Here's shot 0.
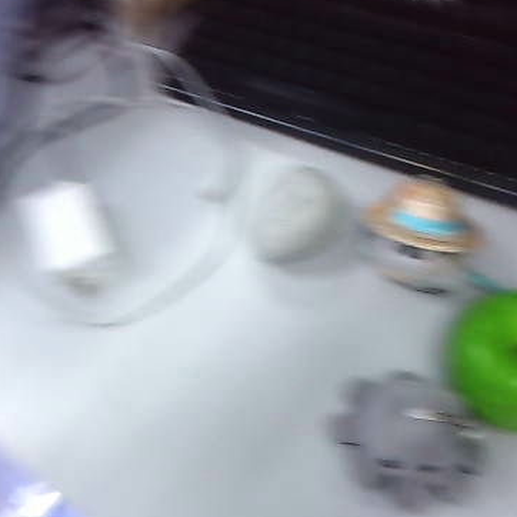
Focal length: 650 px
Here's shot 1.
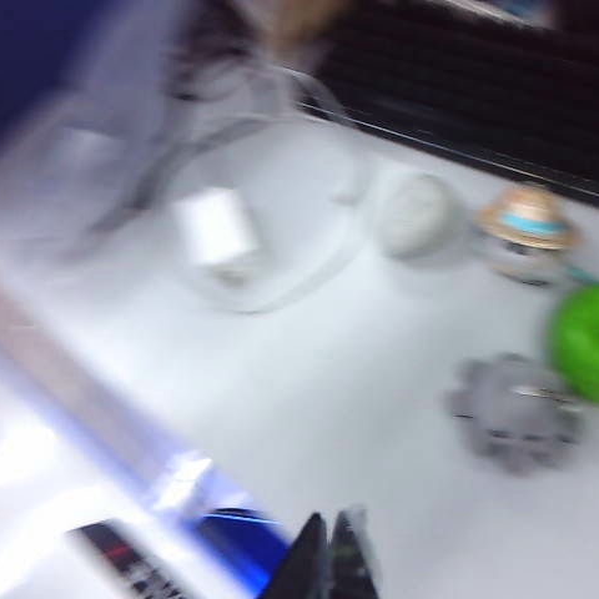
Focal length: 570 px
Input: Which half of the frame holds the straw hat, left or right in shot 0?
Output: Right.
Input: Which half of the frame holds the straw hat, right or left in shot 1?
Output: Right.
